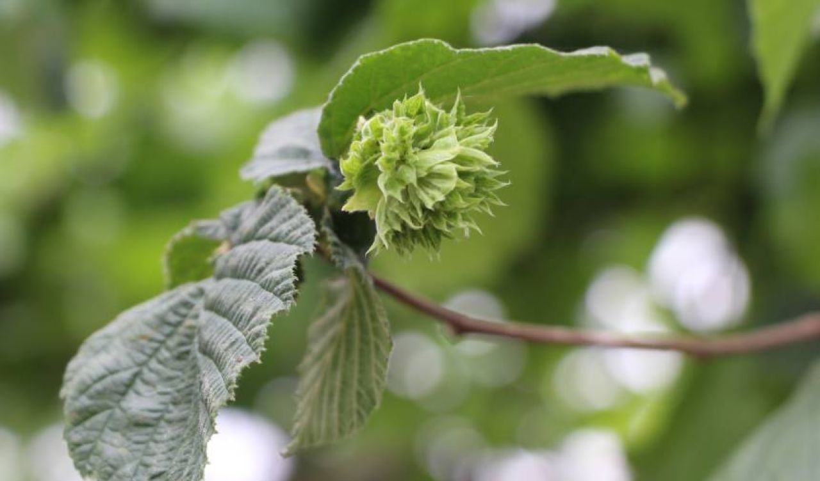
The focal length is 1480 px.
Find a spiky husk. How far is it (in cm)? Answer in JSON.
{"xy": [421, 172], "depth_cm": 34.5}
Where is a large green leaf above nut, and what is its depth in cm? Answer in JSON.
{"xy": [474, 78], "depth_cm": 37.9}
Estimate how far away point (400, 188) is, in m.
0.344
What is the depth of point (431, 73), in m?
0.372
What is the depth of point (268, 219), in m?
0.377
